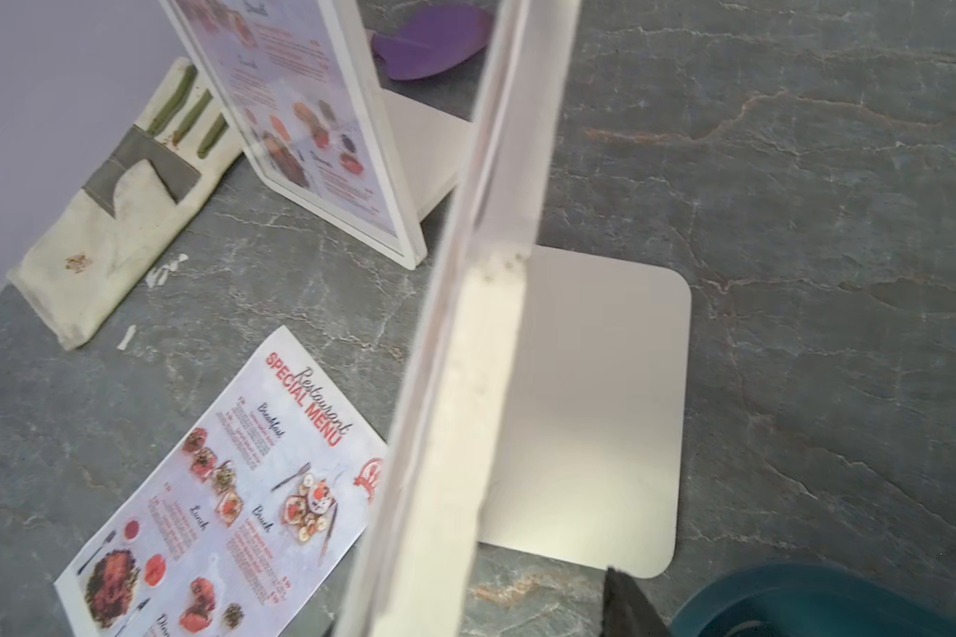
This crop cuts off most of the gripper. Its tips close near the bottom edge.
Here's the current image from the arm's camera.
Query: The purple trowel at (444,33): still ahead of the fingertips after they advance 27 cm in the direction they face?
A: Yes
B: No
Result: A
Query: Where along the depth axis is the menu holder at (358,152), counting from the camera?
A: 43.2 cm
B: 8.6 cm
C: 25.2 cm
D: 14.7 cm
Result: C
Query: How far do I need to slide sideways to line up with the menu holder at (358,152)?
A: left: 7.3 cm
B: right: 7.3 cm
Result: A
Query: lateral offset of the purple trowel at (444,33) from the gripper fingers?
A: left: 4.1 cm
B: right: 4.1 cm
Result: A
